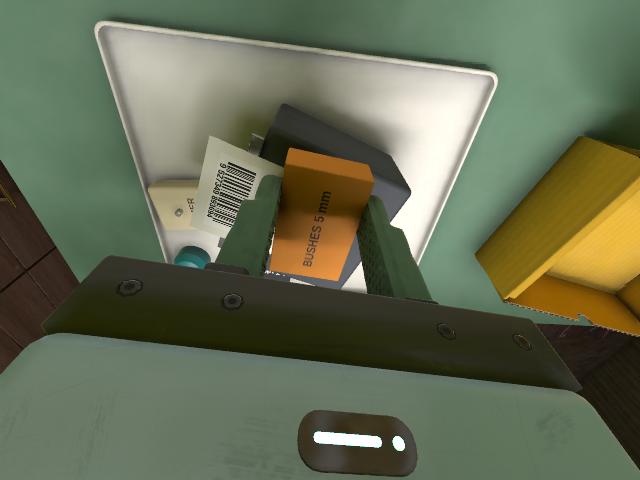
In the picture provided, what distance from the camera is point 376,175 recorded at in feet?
0.623

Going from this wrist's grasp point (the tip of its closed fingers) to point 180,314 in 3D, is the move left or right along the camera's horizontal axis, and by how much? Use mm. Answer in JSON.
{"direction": "left", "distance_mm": 28}

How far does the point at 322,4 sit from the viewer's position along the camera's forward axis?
19.4 centimetres

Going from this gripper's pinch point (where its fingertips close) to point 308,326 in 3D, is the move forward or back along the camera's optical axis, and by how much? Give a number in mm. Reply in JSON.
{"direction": "back", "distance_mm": 93}

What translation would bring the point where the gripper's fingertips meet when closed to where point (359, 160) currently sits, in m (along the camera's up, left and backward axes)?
(0.035, -0.028, -0.044)

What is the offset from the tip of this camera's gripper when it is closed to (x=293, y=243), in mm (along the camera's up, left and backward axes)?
(-23, 15, -3)

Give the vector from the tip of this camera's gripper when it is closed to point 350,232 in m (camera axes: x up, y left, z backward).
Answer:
(-0.017, -0.016, 0.002)

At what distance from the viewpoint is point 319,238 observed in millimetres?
152

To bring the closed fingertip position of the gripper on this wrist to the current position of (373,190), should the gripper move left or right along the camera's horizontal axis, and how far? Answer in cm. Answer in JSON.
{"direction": "right", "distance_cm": 3.8}

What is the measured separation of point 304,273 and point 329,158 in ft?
0.229

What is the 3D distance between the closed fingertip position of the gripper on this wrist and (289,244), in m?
0.030

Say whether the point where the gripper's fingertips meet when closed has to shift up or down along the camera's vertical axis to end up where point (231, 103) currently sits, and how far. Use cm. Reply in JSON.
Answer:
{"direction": "up", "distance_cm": 9.3}

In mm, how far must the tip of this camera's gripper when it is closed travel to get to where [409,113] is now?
142

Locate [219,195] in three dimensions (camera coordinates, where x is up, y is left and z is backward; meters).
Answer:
(0.032, 0.072, -0.197)

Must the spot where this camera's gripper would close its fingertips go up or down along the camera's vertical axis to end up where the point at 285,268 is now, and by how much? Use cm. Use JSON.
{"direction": "down", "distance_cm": 3.9}

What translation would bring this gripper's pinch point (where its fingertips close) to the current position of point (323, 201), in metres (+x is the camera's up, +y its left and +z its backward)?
(-0.002, -0.001, 0.014)

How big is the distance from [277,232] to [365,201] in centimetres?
5.0

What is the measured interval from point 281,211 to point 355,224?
0.040 meters

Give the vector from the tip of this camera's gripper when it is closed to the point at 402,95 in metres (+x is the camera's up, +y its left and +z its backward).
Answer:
(0.098, -0.068, -0.074)

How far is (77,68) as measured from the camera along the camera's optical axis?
8.52 inches
